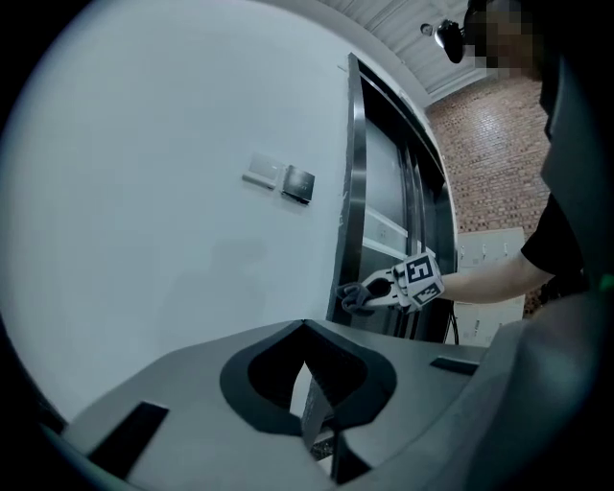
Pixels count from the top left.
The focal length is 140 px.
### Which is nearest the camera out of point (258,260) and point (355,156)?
point (258,260)

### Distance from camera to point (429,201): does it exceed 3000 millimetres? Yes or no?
no

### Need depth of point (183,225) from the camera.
244 millimetres

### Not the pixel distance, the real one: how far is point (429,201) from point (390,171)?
986 millimetres

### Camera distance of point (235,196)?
300 millimetres

